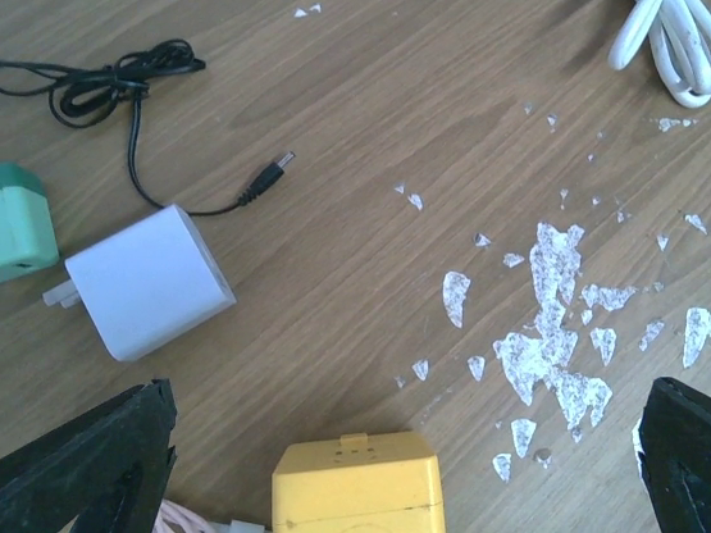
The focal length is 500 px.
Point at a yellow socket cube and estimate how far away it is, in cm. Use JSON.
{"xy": [359, 484], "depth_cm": 17.2}
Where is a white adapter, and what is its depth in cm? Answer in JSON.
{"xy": [151, 283], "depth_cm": 20.9}
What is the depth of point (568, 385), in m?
0.25
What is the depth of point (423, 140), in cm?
26.8
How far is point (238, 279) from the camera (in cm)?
24.1
